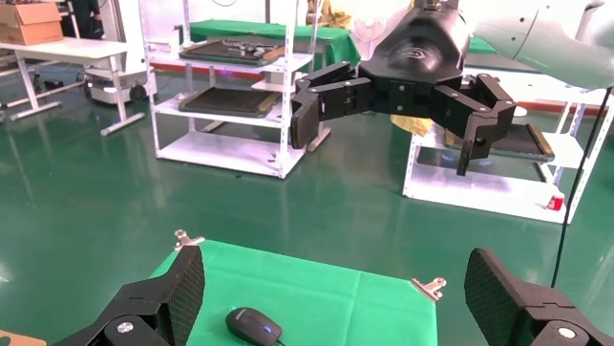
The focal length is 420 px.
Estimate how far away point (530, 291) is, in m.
0.127
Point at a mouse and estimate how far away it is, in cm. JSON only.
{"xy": [250, 325], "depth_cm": 72.4}
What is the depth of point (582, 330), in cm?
10.6
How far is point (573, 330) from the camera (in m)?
0.105
